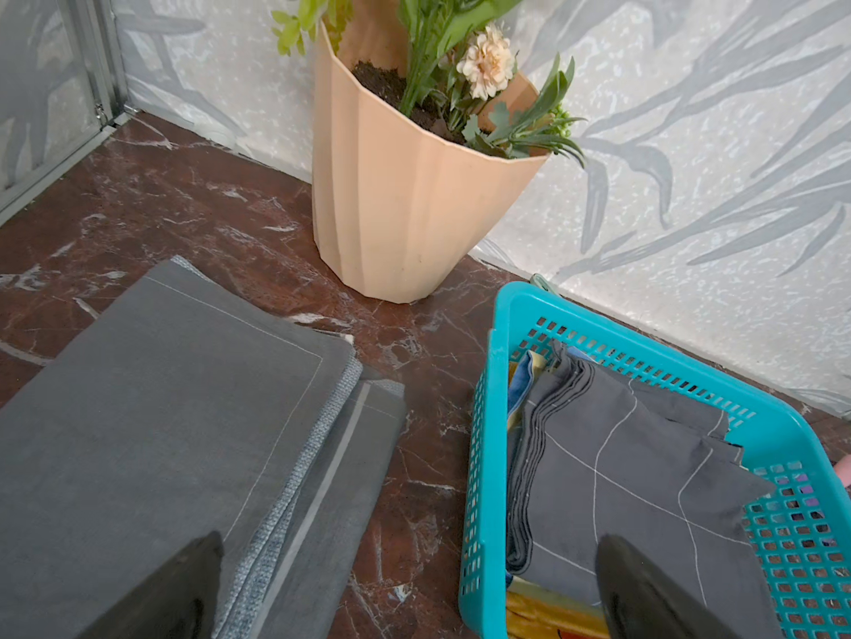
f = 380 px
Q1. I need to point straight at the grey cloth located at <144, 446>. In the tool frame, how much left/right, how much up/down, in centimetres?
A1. Left by 16.9 centimeters, down by 8.2 centimeters

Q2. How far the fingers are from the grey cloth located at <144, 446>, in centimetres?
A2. Approximately 22.8 centimeters

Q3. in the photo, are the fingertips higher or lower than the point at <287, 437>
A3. Lower

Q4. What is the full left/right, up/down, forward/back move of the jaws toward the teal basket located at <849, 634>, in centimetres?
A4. Right by 34.7 centimeters, down by 23.9 centimeters, forward by 10.5 centimeters

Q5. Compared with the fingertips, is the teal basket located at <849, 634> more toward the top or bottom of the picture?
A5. Bottom

